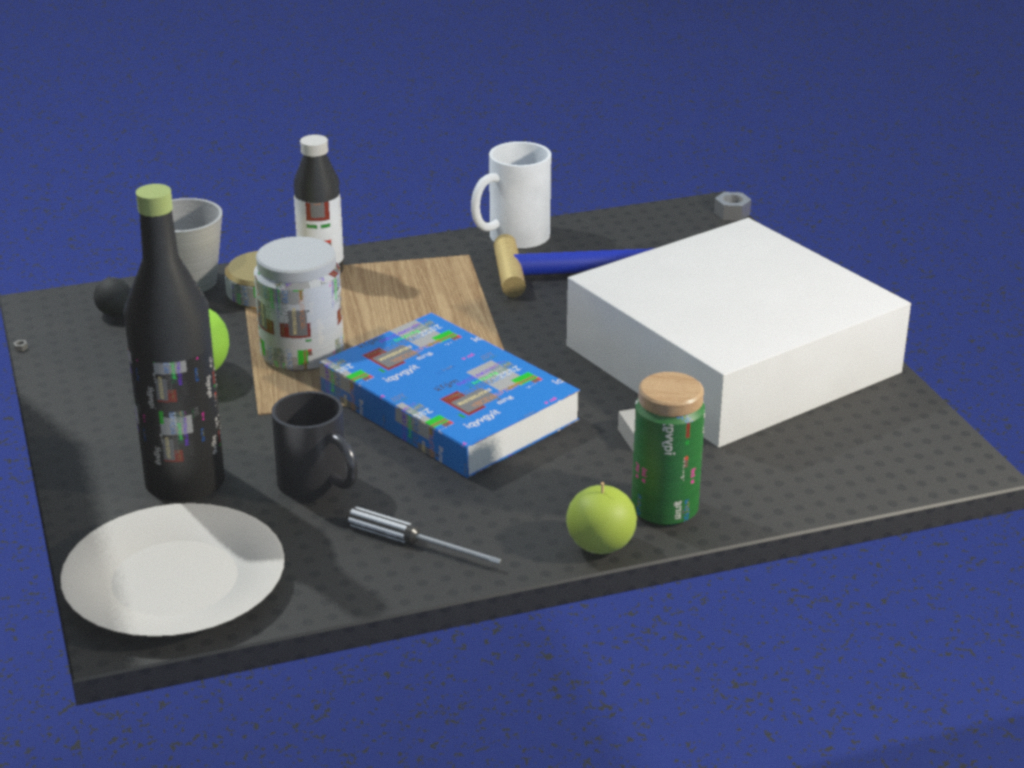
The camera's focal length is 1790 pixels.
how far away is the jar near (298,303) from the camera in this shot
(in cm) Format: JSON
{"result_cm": 183}
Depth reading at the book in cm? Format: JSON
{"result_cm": 178}
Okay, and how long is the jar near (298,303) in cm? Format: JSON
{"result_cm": 14}
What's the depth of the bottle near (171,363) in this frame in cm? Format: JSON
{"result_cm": 160}
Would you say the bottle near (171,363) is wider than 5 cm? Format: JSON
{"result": true}
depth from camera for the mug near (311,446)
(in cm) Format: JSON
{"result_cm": 165}
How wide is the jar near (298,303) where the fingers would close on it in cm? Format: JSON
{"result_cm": 9}
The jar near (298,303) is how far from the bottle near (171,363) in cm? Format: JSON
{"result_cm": 26}
